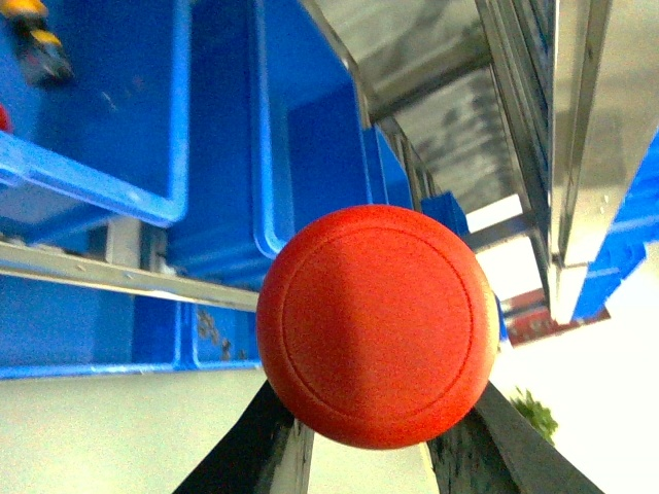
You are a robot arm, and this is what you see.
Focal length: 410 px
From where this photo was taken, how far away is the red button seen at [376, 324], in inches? 2.5 inches
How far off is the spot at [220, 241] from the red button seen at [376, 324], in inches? 15.8 inches
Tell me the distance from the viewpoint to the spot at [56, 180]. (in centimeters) 23.8 centimeters
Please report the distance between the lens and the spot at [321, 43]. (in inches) 28.8 inches
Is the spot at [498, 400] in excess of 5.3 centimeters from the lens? yes
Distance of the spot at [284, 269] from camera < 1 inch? no
